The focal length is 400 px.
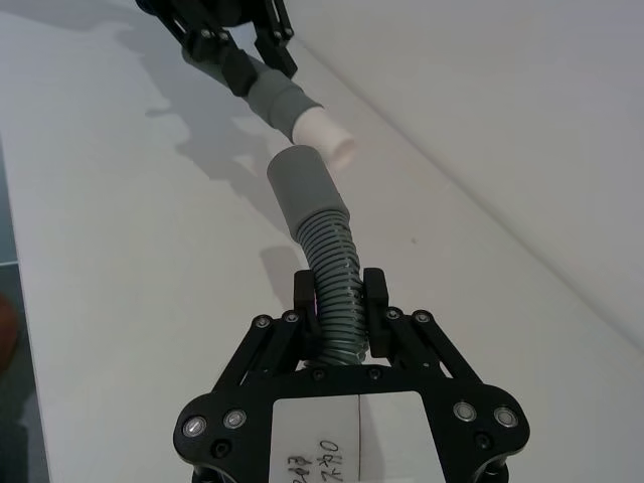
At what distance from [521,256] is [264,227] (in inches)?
11.37

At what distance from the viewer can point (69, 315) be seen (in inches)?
10.18

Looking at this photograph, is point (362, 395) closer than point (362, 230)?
Yes

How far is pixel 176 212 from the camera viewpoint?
0.347 meters

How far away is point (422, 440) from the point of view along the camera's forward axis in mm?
103

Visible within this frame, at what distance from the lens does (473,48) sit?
48.9 cm

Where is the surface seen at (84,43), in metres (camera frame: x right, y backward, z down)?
(-0.312, -0.508, -0.257)

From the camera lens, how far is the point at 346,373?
0.390 feet

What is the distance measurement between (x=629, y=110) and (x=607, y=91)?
29mm

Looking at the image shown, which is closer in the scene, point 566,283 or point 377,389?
point 377,389

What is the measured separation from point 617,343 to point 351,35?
1.839 feet

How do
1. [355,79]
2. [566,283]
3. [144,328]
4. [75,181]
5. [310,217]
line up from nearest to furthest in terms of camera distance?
[310,217] → [144,328] → [75,181] → [566,283] → [355,79]

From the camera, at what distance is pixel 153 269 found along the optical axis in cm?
30.2

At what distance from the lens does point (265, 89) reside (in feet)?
0.704

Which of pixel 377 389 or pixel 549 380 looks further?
pixel 549 380

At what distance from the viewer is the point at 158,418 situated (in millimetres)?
227

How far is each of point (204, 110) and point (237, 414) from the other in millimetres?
434

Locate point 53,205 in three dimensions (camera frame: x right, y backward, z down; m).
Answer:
(-0.220, -0.319, -0.029)

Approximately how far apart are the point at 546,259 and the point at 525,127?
0.518 feet

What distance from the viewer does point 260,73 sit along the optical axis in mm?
218

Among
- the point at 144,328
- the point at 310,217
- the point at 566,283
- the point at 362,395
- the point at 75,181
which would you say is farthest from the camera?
the point at 566,283

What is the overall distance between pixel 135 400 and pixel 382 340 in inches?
6.50

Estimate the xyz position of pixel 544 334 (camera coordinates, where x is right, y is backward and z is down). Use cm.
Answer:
(20.3, -36.0, 8.6)
